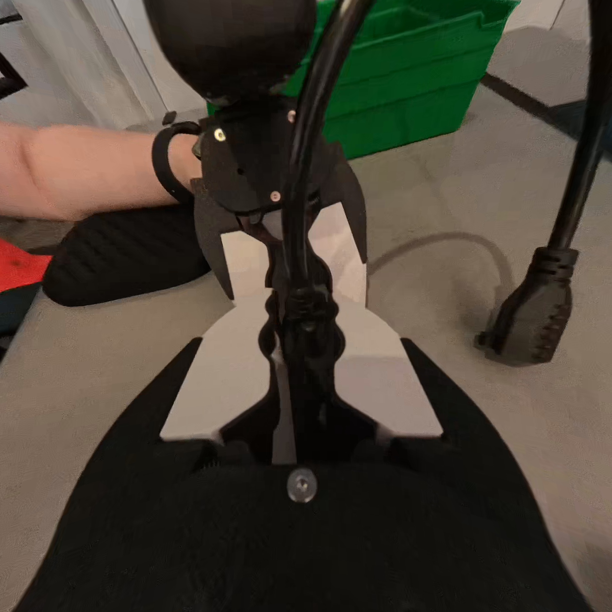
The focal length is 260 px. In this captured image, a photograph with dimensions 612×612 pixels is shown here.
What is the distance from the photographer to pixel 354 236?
0.158m

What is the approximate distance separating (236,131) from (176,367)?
0.128 metres

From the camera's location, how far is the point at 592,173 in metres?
0.119

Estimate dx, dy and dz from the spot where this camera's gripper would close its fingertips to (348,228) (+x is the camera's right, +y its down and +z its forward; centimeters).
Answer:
(2.7, -4.1, 1.1)

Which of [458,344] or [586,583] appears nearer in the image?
[586,583]

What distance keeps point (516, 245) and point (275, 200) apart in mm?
199

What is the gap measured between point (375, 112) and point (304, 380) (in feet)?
0.922

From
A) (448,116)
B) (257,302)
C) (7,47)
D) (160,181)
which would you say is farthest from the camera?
(7,47)

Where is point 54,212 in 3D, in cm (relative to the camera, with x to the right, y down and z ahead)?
(-28.0, -10.4, 28.6)

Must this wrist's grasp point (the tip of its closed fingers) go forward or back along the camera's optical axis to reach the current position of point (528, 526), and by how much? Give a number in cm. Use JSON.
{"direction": "back", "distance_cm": 9.7}

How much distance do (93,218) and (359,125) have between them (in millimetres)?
309

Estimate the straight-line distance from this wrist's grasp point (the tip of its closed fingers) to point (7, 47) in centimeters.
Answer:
296.2

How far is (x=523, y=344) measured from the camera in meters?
0.144

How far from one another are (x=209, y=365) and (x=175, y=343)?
0.477ft

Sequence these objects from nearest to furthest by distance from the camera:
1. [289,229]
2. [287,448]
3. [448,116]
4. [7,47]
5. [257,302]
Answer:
[289,229], [257,302], [287,448], [448,116], [7,47]

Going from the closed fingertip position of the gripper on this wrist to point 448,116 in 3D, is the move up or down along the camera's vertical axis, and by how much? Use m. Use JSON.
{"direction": "up", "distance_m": 0.206}

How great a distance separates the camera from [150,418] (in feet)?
0.219

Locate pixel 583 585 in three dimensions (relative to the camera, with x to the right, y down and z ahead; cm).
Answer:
(11.8, 11.9, 11.0)

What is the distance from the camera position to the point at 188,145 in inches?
8.32

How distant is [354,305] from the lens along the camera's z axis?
11.4cm

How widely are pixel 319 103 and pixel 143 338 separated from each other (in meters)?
0.217

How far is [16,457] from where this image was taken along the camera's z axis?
0.176 metres

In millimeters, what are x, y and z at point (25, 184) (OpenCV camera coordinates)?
(-287, -124, 263)

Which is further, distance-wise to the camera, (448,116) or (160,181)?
(448,116)

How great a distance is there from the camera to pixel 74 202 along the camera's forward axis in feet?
0.895

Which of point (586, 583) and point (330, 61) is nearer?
point (330, 61)

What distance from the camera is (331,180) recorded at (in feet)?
0.496
